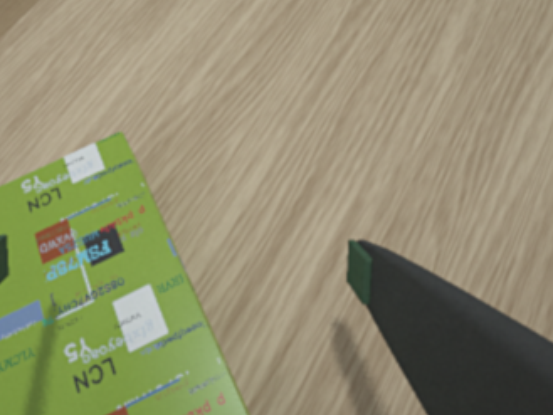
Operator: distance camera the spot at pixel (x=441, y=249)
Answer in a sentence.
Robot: Along the camera's viewing axis, the spot at pixel (x=441, y=249) is 22.8 centimeters out.
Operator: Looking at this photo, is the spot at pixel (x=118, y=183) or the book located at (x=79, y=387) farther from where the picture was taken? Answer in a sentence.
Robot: When the spot at pixel (x=118, y=183) and the book located at (x=79, y=387) are compared by camera distance, the farther is the spot at pixel (x=118, y=183).
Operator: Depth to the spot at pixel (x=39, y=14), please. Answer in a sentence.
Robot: From the viewpoint of this photo, the spot at pixel (x=39, y=14) is 30.2 centimeters away.
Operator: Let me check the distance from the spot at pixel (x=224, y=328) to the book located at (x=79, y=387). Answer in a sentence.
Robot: Taking depth into account, the spot at pixel (x=224, y=328) and the book located at (x=79, y=387) are 6.3 centimeters apart.
